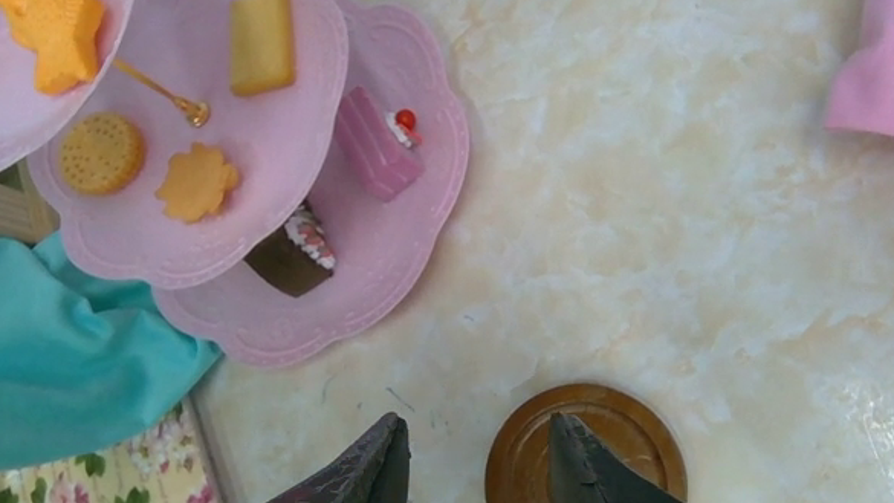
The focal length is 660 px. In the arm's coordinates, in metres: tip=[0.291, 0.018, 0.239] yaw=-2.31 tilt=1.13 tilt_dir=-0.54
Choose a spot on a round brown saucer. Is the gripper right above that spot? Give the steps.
Round brown saucer: at (634, 434)
Where the gripper would land: (645, 458)
Offset right in the picture ≈ -0.004 m
Offset up in the picture ≈ 0.011 m
Picture right, in the arm's axes = (cos(yaw), sin(yaw)) = (cos(-2.31), sin(-2.31)) = (-0.674, -0.739)
Picture up, in the arm's axes = (-sin(yaw), cos(yaw)) = (0.739, -0.674)
Move = offset right * picture right + offset up * picture up = -0.004 * (-0.674, -0.739) + 0.011 * (0.739, -0.674) = (0.011, -0.004) m
Target = tip + move = (0.291, 0.018) + (0.011, -0.004) = (0.302, 0.014) m
Length of the move = sqrt(0.011^2 + (-0.004)^2) = 0.012 m
Lined up (within 0.02 m)? 0.012 < 0.02, so yes
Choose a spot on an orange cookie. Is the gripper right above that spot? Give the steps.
Orange cookie: at (204, 176)
Where the gripper would land: (645, 458)
Offset right in the picture ≈ -0.198 m
Offset up in the picture ≈ 0.139 m
Picture right, in the arm's axes = (cos(yaw), sin(yaw)) = (cos(-2.31), sin(-2.31)) = (-0.674, -0.739)
Picture up, in the arm's axes = (-sin(yaw), cos(yaw)) = (0.739, -0.674)
Move = offset right * picture right + offset up * picture up = -0.198 * (-0.674, -0.739) + 0.139 * (0.739, -0.674) = (0.236, 0.053) m
Target = tip + move = (0.291, 0.018) + (0.236, 0.053) = (0.527, 0.071) m
Length of the move = sqrt(0.236^2 + 0.053^2) = 0.242 m
Lined up (within 0.02 m)? 0.242 >= 0.02, so no
